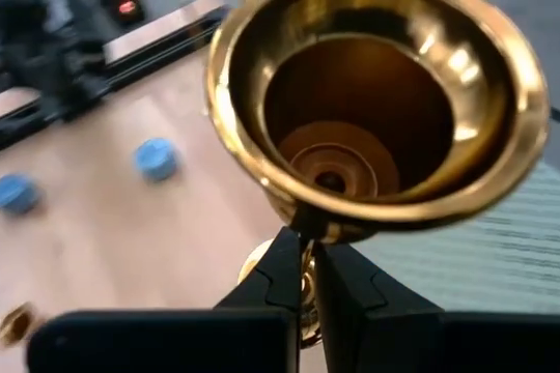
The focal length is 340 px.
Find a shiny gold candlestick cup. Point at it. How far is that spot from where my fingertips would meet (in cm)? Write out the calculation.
Where the fingertips would meet: pixel (309, 242), depth ~ 10.9 cm
Shiny gold candlestick cup: pixel (379, 97), depth ~ 10.3 cm
Ahead = object depth - fingertip depth = 10.3 - 10.9 = -0.6 cm
Right of the fingertips ~ 2.1 cm
Down from the fingertips ~ -4.5 cm
Distance = sqrt(ahead**2 + right**2 + down**2) = sqrt((-0.6)**2 + 2.1**2 + (-4.5)**2) = 5.0 cm
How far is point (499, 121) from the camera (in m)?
0.077
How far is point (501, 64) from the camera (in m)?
0.079
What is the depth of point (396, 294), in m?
0.064
